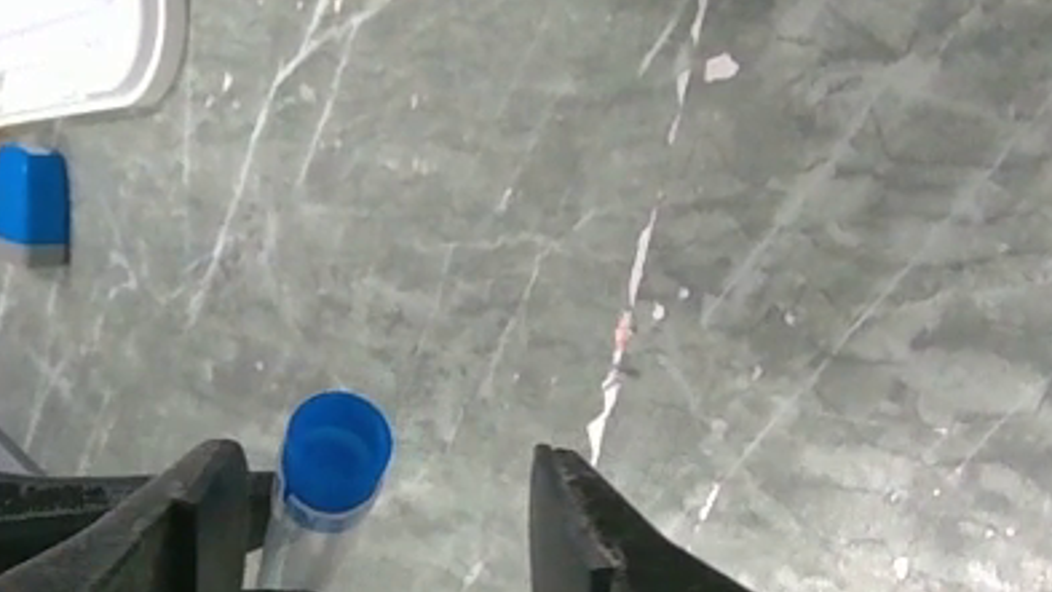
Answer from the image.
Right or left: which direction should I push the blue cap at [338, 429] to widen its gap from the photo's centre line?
left
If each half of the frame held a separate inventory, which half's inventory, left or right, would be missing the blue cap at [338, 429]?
right
